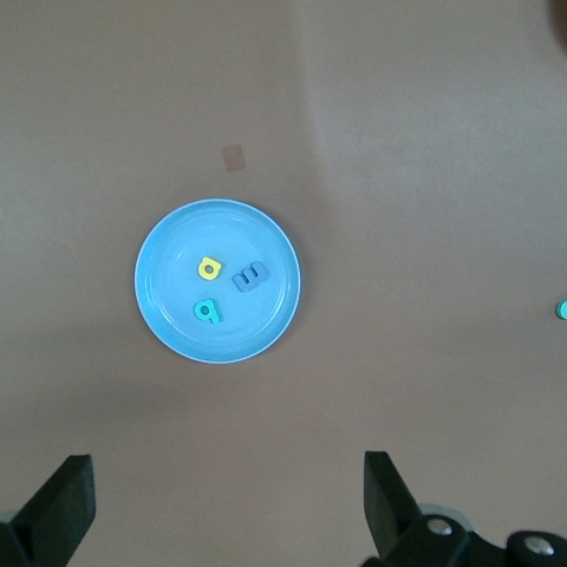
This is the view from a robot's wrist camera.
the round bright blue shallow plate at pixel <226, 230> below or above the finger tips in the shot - above
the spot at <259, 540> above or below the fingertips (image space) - below
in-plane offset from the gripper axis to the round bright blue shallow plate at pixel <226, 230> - 3.2 cm to the left / 9.7 cm up
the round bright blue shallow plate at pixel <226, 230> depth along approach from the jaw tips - 40.4 cm
